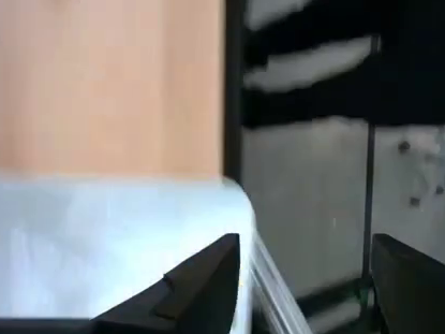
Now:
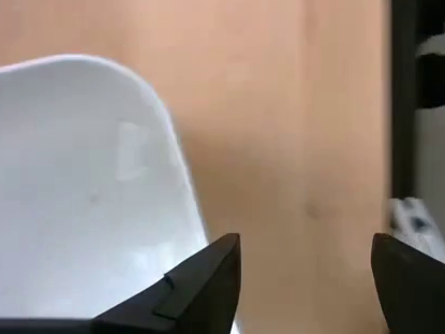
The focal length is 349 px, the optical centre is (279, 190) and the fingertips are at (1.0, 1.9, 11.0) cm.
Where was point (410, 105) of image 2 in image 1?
[237, 122]
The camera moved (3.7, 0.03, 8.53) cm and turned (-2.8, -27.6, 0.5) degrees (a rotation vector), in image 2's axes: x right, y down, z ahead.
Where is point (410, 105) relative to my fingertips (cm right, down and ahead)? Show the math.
In image 1: (237, 122)
Lens distortion: small
Corrected for the turn = (237, 122) rotated by (2.8, 27.6, -0.5) degrees = (411, 99)
Parallax in y = 99 − 105 = -6 px, too small to triangulate
Estimated depth ≈ 21.3 cm
Right of the camera = (x − centre x) × depth / focal length = (410 − 279) × 21.3 / 349 = 8.0 cm
Down from the camera = (y − centre y) × depth / focal length = (105 − 190) × 21.3 / 349 = -5.2 cm
Offset = (right, down, depth) − fingertips = (8.0, -5.2, 21.3) − (1.0, 1.9, 11.0) = (7.0, -7.1, 10.3) cm
Between the fingers? no
